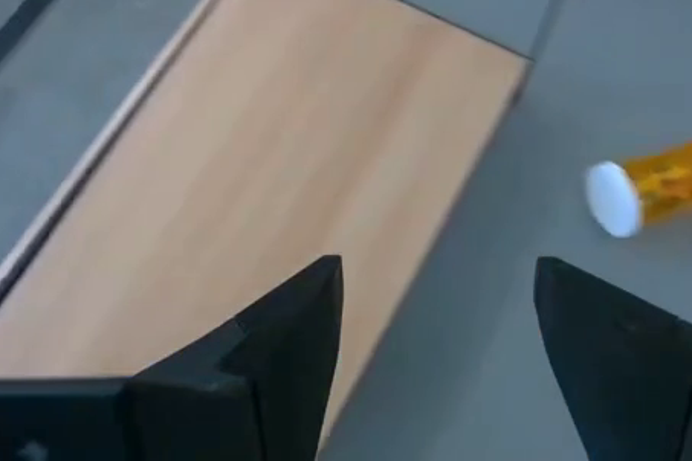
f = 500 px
Input: Swiping the yellowish bottle at (643,188) toward the gripper: left or right, from the camera's view?
Output: left
Input: Measuring x from the photo's centre, increasing to the right, is the yellowish bottle at (643,188)'s horizontal error negative or positive?
Output: positive
Input: If this photo were printed across a two-page spread, which page would the white cap at (613,203) be on, left or right?
Output: right
Input: Gripper's trailing side when heading for the white cap at (613,203), camera view: right or left?
Output: left
